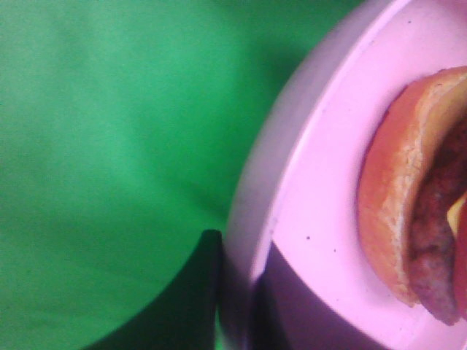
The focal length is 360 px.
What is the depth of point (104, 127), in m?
0.18
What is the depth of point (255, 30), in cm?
21.1
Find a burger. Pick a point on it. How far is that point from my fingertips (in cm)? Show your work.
Where the fingertips would meet: pixel (234, 256), depth ≈ 12.0 cm
Burger: pixel (408, 211), depth ≈ 13.9 cm
Forward = object depth - fingertip depth = 13.9 - 12.0 = 1.9 cm
Right of the fingertips ≈ 6.6 cm
Down from the fingertips ≈ -1.2 cm
Total distance = √(forward² + right² + down²) = √(1.9² + 6.6² + (-1.2)²) = 7.0 cm
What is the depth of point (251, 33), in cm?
21.0
